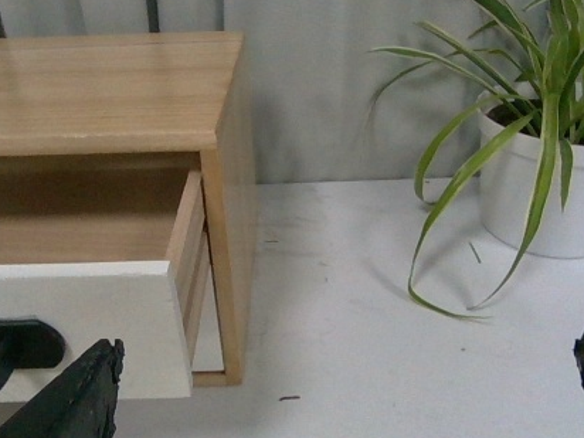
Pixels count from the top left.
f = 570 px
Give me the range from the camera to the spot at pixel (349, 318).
50.4 cm.

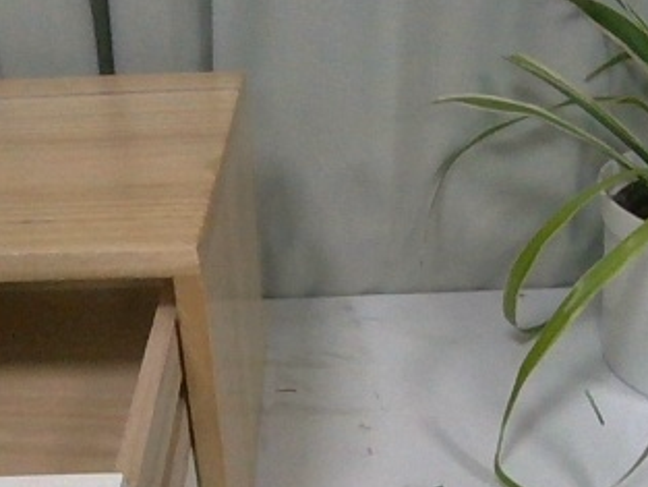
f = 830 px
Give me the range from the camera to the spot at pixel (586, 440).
52.7 cm.

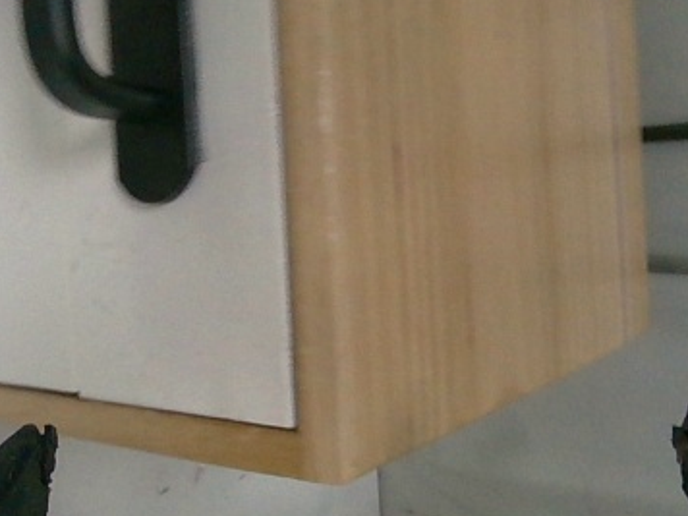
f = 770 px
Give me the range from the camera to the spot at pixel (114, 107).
17.5 cm.

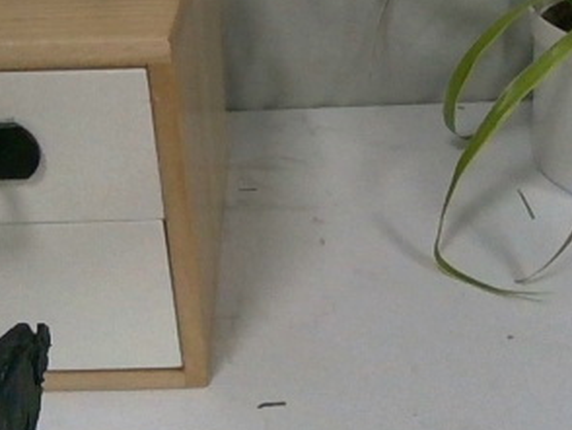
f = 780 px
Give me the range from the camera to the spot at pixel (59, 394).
44.2 cm.

